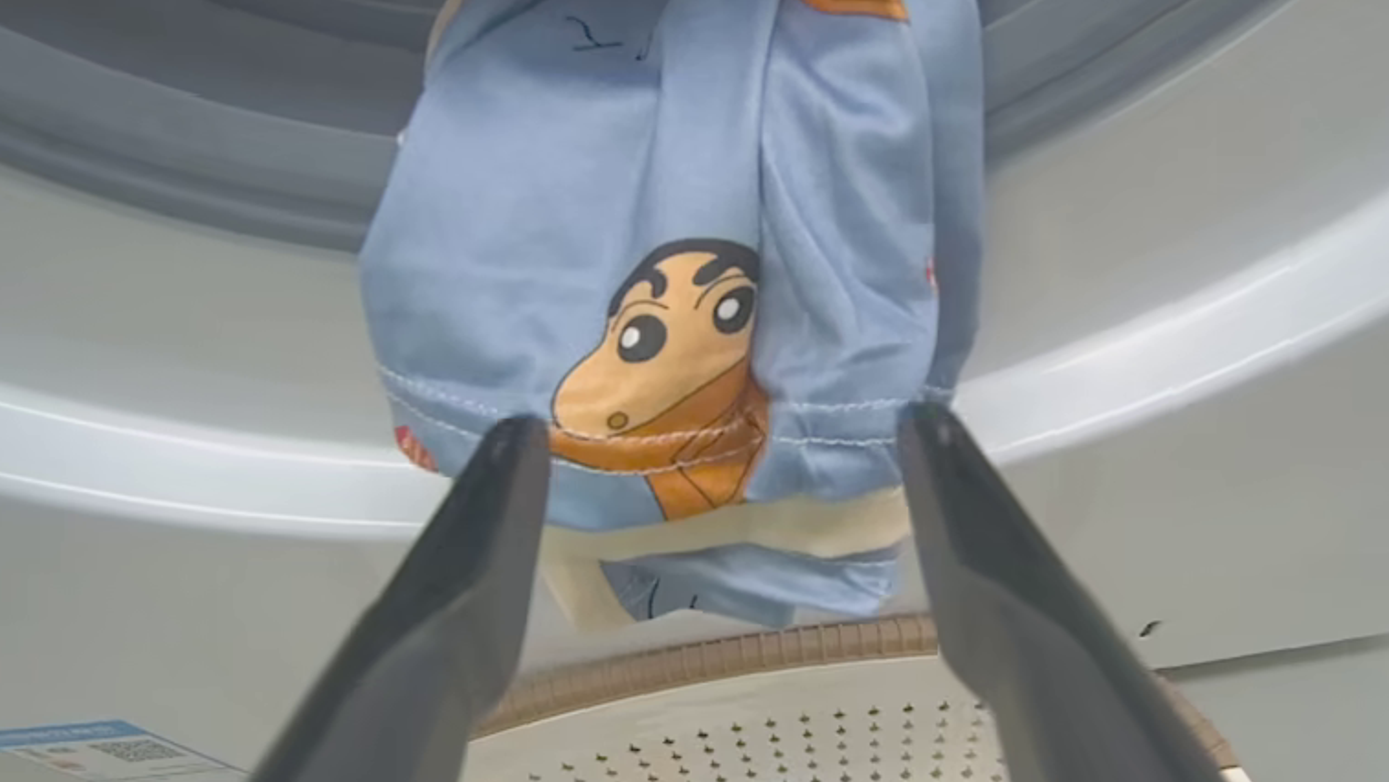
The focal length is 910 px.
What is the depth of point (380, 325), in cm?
15.5
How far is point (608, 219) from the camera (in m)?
0.15
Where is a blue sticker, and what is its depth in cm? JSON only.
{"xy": [77, 749], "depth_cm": 32.5}
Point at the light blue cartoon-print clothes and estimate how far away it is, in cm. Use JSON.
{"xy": [687, 234], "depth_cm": 14.3}
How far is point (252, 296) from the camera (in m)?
0.18
